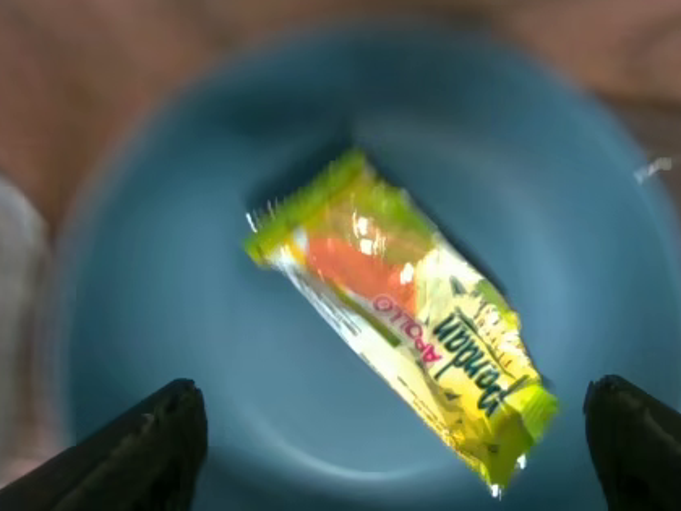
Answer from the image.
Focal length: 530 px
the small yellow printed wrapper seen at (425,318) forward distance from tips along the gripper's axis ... 3 inches.
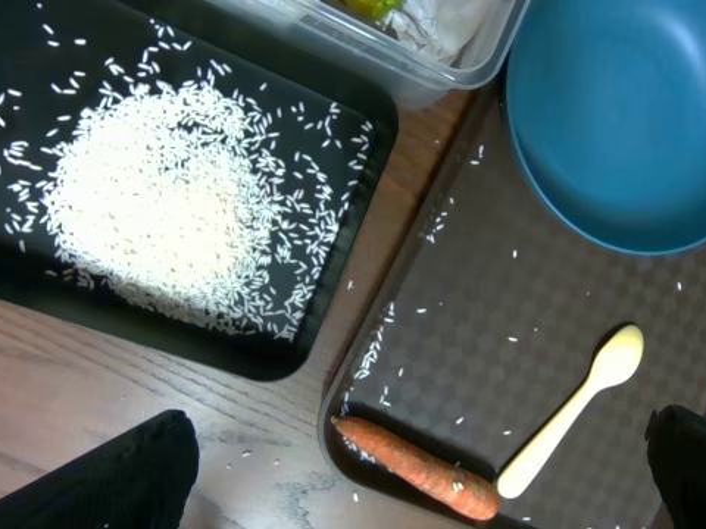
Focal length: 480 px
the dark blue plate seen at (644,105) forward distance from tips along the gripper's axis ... 12 inches.
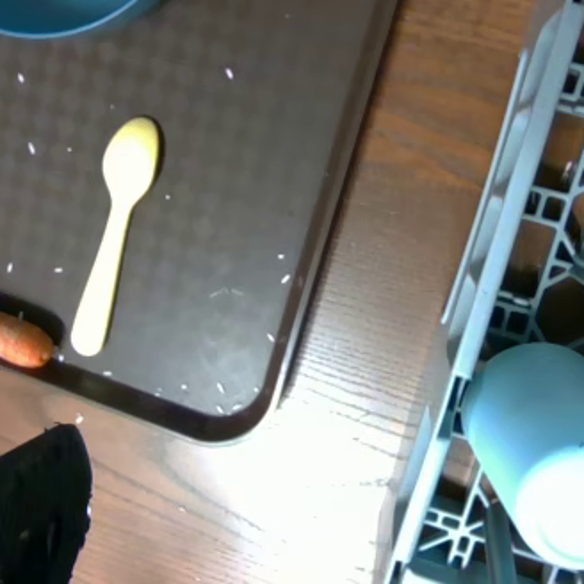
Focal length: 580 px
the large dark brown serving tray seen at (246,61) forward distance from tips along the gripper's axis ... 11 inches.
